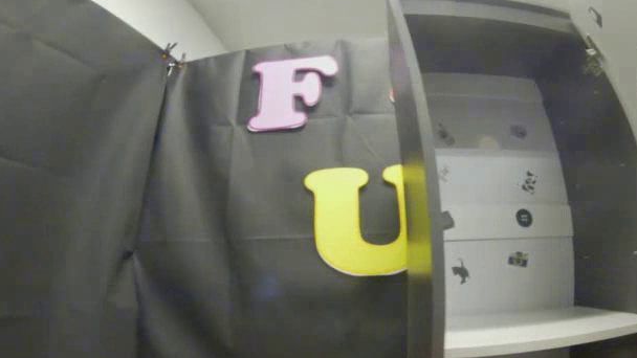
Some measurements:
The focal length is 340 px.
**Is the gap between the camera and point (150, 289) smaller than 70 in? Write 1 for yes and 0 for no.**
1

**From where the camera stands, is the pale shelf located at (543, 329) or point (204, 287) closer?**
The pale shelf located at (543, 329)

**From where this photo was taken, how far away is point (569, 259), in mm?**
590 mm

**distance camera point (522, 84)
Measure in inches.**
30.3 in

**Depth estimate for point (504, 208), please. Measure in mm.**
663 mm

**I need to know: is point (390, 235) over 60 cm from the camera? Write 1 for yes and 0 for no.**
1

